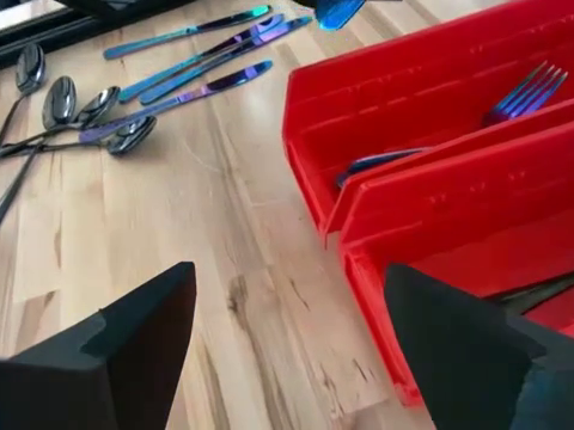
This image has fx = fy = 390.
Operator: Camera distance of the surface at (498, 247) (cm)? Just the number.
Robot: 28.2
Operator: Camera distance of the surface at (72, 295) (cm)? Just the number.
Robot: 30.5
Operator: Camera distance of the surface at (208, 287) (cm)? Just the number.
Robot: 29.4
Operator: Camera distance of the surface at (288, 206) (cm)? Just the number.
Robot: 32.6
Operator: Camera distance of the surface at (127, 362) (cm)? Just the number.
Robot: 6.1
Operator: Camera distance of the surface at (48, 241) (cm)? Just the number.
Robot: 33.7
